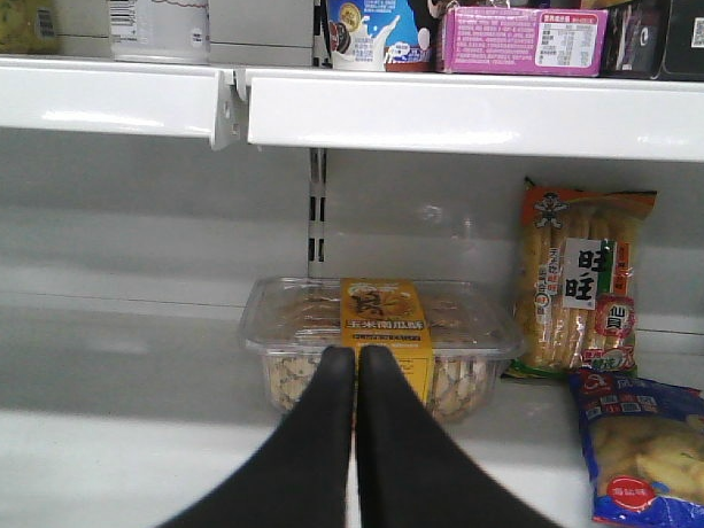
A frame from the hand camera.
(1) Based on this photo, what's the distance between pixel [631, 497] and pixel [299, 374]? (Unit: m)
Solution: 0.256 m
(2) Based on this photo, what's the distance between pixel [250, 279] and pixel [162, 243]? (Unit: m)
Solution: 0.110 m
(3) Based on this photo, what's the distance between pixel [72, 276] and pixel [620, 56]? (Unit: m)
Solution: 0.624 m
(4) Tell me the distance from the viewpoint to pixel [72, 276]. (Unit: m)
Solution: 0.681 m
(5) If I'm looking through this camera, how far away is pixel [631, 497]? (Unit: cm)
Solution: 37.8 cm
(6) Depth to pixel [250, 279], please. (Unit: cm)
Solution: 67.2 cm
